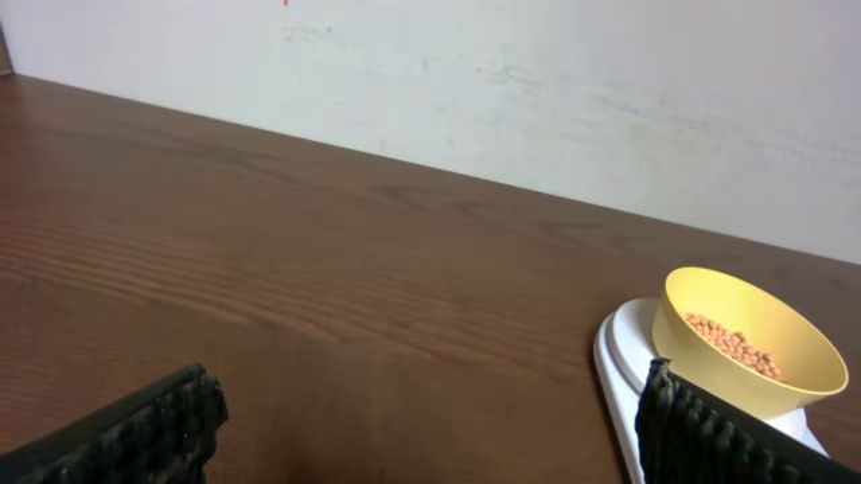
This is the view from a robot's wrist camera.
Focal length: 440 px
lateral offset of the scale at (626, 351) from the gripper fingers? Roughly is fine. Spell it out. Six inches to the right.
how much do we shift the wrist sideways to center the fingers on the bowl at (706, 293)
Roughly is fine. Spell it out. Nine inches to the right.
